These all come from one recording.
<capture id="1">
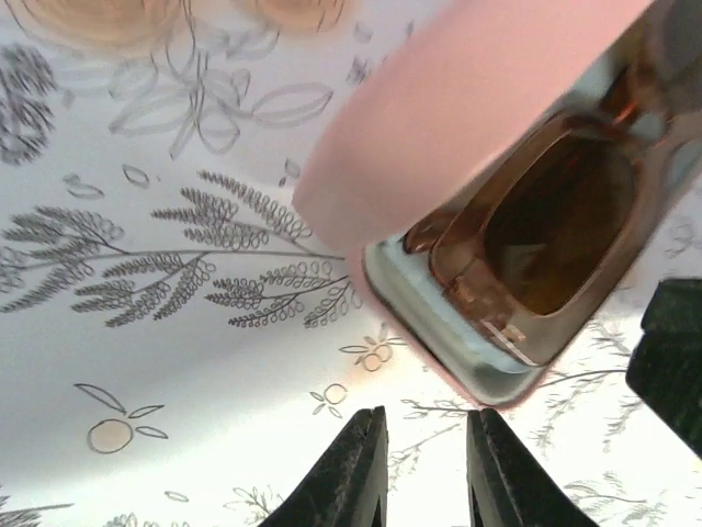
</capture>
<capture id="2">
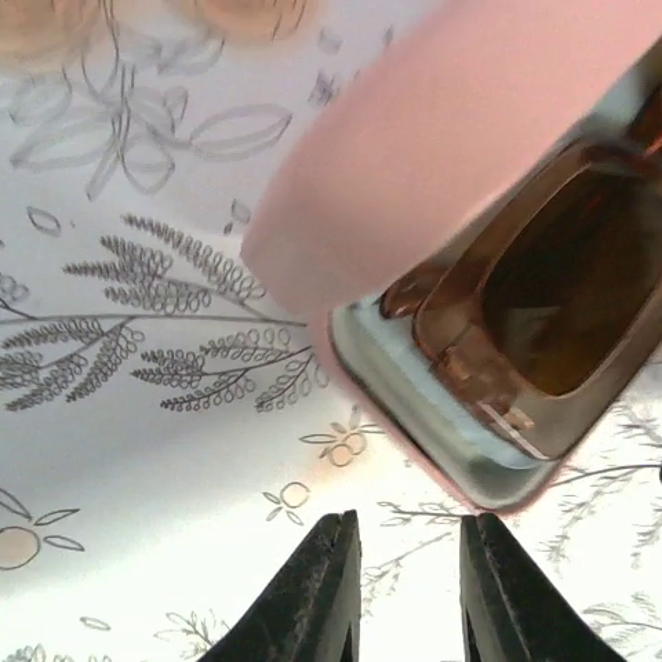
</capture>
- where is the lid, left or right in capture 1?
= right
